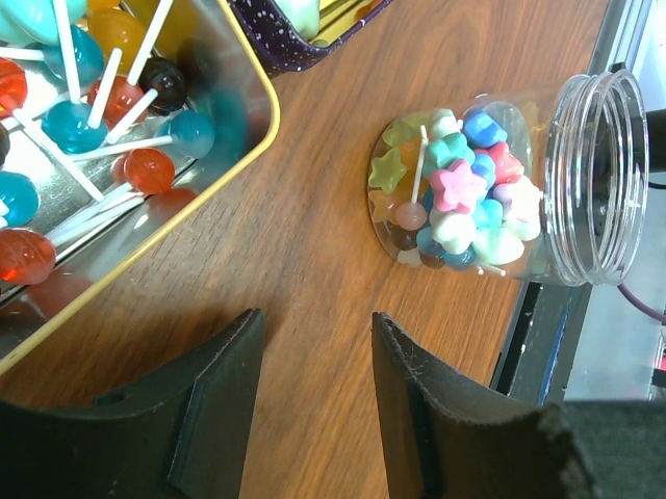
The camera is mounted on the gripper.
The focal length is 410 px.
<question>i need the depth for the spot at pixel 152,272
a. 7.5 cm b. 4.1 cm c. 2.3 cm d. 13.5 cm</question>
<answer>d</answer>
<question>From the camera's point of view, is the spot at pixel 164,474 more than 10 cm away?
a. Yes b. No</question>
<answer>b</answer>
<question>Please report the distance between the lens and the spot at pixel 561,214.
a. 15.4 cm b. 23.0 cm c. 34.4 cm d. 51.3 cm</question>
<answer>a</answer>
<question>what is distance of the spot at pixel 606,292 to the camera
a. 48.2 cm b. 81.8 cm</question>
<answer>a</answer>
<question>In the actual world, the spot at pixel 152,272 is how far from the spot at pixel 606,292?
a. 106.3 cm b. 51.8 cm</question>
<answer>b</answer>
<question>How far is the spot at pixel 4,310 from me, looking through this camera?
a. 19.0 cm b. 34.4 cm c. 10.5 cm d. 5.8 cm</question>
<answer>c</answer>
